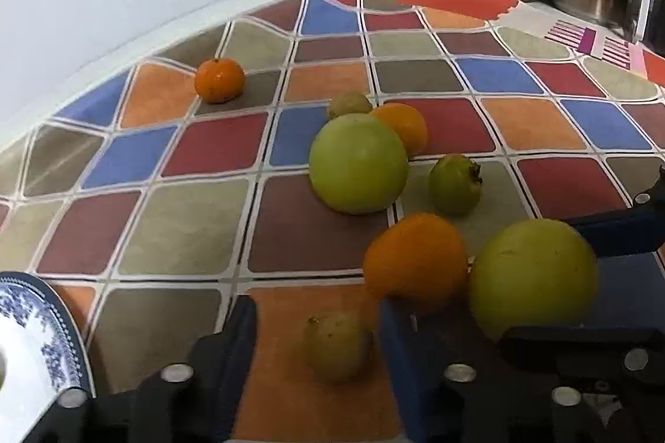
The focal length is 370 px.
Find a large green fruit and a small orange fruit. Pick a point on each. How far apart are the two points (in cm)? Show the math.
Large green fruit: at (356, 155), depth ≈ 16.1 cm
Small orange fruit: at (220, 80), depth ≈ 27.4 cm
Gap across the image ≈ 12.5 cm
Depth gap = 27.4 − 16.1 = 11.3 cm
Distance = √(gap across the image² + depth gap²) = √(12.5² + 11.3²) = 16.9 cm
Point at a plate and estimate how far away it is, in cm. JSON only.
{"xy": [19, 343], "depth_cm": 14.0}
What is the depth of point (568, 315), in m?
0.09
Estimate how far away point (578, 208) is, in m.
0.17
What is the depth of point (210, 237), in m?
0.19
